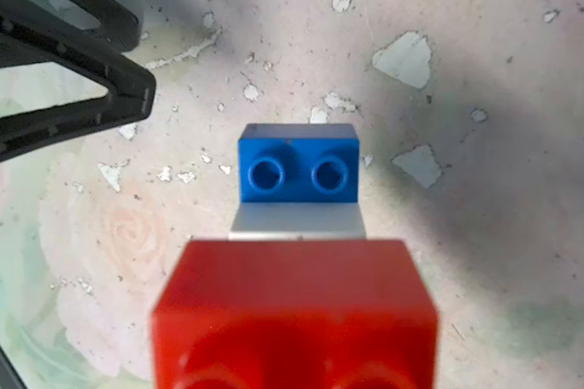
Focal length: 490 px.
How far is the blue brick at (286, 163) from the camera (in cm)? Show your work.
True span ≈ 2.7 cm
Edges: (239, 163), (359, 163)
Apparent span = 359 - 239 = 120 px
Distance = focal length · true span / apparent span = 490 · 2.7 / 120 = 11.0 cm
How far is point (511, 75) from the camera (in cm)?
16.5
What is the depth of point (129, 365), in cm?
23.6
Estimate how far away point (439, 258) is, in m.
0.18
